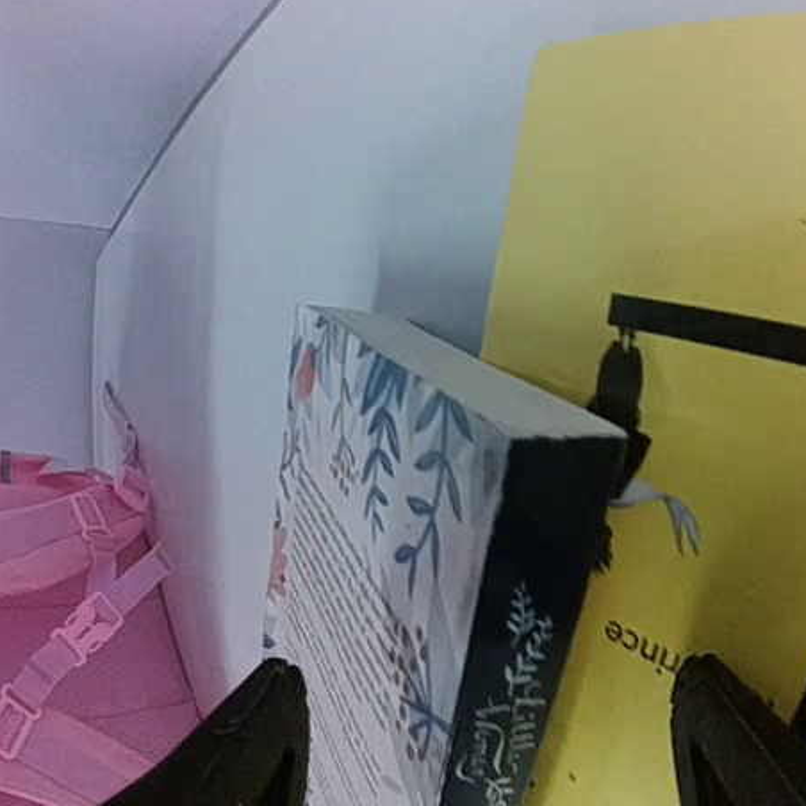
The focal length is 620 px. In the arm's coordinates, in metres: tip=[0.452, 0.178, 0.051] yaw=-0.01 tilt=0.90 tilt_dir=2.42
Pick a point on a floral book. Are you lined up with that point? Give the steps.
Floral book: at (421, 592)
Where the gripper would land, going straight down: (510, 686)
Gap right in the picture ≈ -0.016 m
Gap up in the picture ≈ 0.015 m
Picture right, in the arm's axes = (cos(yaw), sin(yaw)) = (cos(-0.01), sin(-0.01)) = (1.000, -0.010)
Picture up, in the arm's axes = (-sin(yaw), cos(yaw)) = (0.010, 1.000)
Move = gap right * picture right + gap up * picture up = -0.016 * (1.000, -0.010) + 0.015 * (0.010, 1.000) = (-0.016, 0.015) m
Target = tip + move = (0.452, 0.178) + (-0.016, 0.015) = (0.436, 0.193) m
Length of the move = sqrt((-0.016)^2 + 0.015^2) = 0.022 m
Lined up (within 0.02 m)? 0.022 >= 0.02, so no
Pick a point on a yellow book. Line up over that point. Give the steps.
Yellow book: at (796, 343)
Where the gripper would land, going straight down: (510, 686)
Gap right in the picture ≈ 0.038 m
Gap up in the picture ≈ 0.056 m
Picture right, in the arm's axes = (cos(yaw), sin(yaw)) = (cos(-0.01), sin(-0.01)) = (1.000, -0.010)
Picture up, in the arm's axes = (-sin(yaw), cos(yaw)) = (0.010, 1.000)
Move = gap right * picture right + gap up * picture up = 0.038 * (1.000, -0.010) + 0.056 * (0.010, 1.000) = (0.039, 0.056) m
Target = tip + move = (0.452, 0.178) + (0.039, 0.056) = (0.491, 0.234) m
Length of the move = sqrt(0.039^2 + 0.056^2) = 0.068 m
Already lined up (within 0.02 m)? 0.068 >= 0.02, so no
